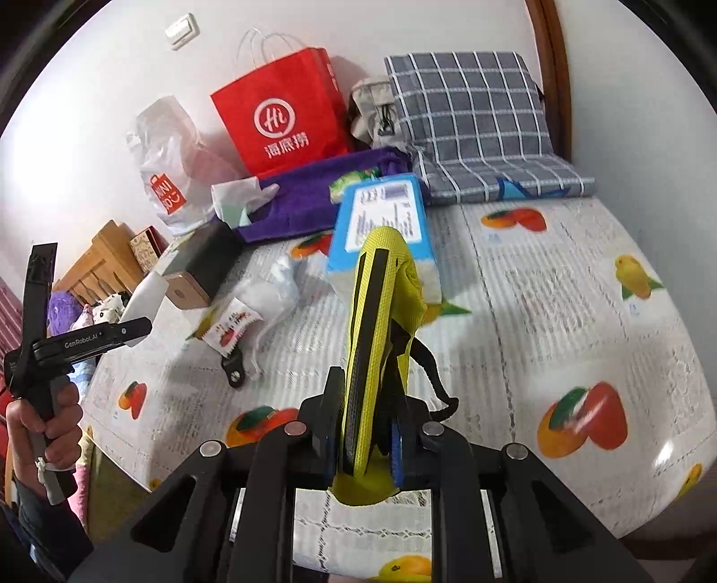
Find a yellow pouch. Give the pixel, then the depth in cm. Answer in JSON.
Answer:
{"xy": [381, 323], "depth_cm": 8.0}

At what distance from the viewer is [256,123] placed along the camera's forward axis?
0.437 m

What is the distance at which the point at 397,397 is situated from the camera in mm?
90

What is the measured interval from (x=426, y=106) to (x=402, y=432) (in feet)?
1.499

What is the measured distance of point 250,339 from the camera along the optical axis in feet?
0.892

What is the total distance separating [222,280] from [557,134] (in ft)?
2.486

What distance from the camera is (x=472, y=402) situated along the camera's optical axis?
0.572 feet

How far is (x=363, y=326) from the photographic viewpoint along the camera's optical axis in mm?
80

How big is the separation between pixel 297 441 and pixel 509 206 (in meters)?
0.356

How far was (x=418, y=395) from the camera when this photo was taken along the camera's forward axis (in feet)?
0.626

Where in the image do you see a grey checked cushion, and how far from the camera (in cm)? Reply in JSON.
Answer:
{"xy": [471, 120], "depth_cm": 35.8}

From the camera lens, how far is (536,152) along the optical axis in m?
0.361

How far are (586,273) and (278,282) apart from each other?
1.140 ft

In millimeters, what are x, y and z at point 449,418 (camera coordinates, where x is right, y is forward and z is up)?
(59, 171, -77)

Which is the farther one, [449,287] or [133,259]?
[133,259]

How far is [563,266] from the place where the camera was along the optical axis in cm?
22.6

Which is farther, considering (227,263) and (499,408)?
(227,263)

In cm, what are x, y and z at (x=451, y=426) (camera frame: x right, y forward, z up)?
(6.0, 16.8, -8.2)

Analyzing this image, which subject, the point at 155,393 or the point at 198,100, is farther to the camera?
the point at 198,100
